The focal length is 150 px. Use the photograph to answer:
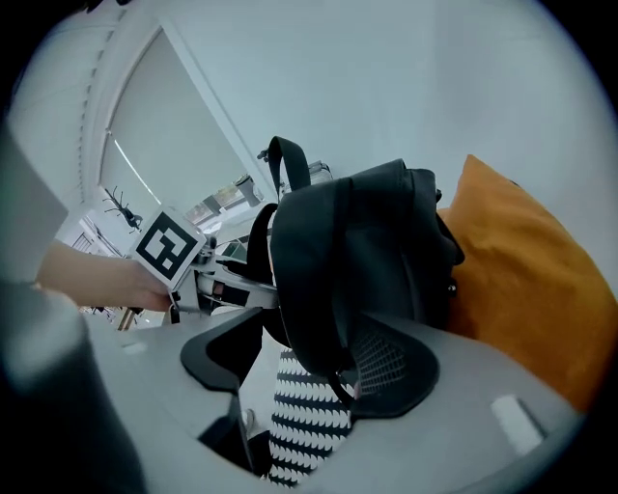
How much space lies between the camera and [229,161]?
3.975 feet

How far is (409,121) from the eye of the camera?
0.57 meters

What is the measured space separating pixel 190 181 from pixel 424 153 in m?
2.18

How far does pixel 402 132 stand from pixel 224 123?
1235 millimetres

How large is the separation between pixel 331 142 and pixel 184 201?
77.73 inches

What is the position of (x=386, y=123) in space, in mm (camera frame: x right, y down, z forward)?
(499, -756, 711)

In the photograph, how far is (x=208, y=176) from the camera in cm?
133.2

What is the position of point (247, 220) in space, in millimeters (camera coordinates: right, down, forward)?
(-663, -246, 1531)

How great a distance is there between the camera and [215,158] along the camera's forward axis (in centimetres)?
118.8

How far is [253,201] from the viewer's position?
1.37m

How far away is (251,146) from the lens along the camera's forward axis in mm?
971

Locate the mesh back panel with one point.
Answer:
(386, 363)

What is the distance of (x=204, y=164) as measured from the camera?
1232 millimetres

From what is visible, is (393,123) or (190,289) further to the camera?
(393,123)

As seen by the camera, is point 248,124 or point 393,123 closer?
point 393,123

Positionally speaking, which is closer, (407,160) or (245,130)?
(407,160)

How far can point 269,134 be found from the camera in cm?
90.2

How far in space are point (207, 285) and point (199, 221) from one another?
8.025ft
